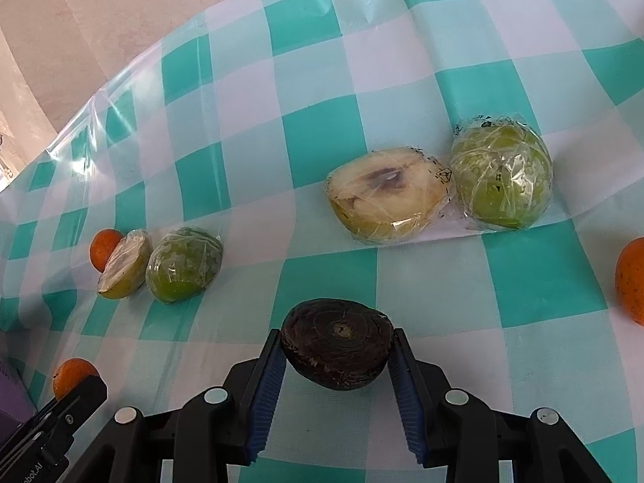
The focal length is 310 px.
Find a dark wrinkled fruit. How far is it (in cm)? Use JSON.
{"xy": [336, 342], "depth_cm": 10.4}
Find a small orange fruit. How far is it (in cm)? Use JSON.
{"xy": [108, 238], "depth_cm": 23.7}
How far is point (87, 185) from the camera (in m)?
0.288
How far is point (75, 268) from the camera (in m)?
0.259
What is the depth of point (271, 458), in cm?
11.3
